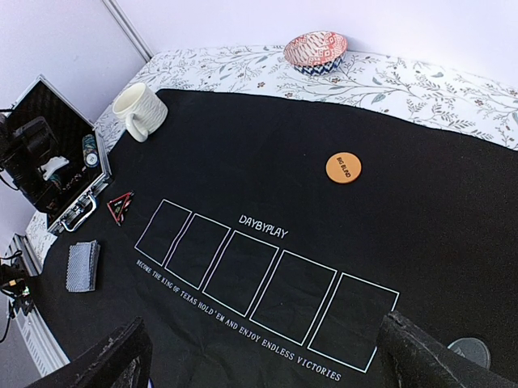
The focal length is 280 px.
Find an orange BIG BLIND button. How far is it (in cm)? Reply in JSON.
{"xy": [344, 165], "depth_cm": 36.2}
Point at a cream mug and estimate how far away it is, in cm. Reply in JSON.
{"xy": [137, 107], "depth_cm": 49.5}
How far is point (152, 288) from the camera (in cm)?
36.5
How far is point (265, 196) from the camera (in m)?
0.382
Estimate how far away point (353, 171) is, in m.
0.353
